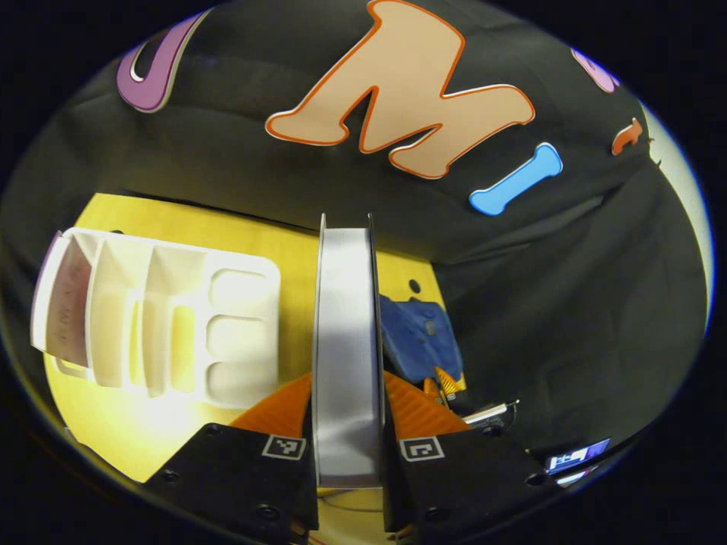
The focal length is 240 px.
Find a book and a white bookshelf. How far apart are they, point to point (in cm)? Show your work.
Book: at (347, 355), depth ≈ 10.0 cm
White bookshelf: at (163, 318), depth ≈ 33.5 cm
Gap across the image ≈ 34.9 cm
Depth gap = 33.5 - 10.0 = 23.5 cm
Distance = √(gap across the image² + depth gap²) = √(34.9² + 23.5²) = 42.1 cm
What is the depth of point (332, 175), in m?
0.38
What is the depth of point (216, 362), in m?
0.25
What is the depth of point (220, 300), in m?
0.28
